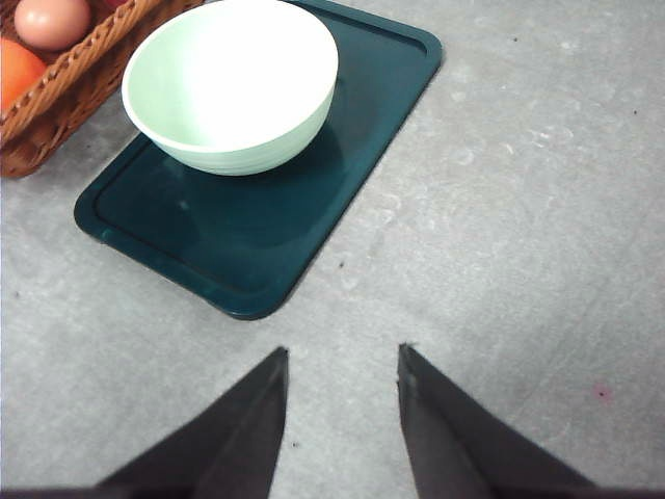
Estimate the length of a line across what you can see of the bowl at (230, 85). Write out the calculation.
True size ~ 12.7 cm
Opposite edges: (122, 87), (334, 87)
Size in the image = 334 - 122 = 212 px
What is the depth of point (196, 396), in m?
0.261
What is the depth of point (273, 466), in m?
0.105
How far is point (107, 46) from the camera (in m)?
0.318
